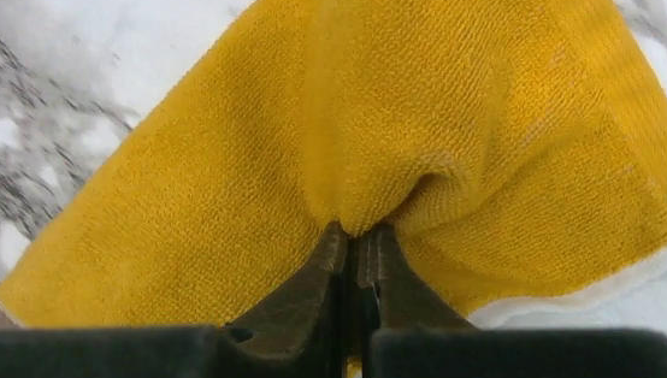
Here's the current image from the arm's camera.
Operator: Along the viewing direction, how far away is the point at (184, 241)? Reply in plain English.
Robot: Looking through the camera, the point at (184, 241) is about 5.9 inches away.
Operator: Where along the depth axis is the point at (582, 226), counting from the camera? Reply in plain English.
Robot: The point at (582, 226) appears at a camera distance of 5.3 inches.
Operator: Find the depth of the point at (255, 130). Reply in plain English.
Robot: The point at (255, 130) is at a depth of 5.9 inches.
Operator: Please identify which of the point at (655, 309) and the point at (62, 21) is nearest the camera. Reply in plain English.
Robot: Looking at the point at (655, 309) and the point at (62, 21), the camera sits closer to the point at (655, 309).
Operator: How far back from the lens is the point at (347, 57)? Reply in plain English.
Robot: Along the camera's viewing axis, the point at (347, 57) is 5.1 inches out.
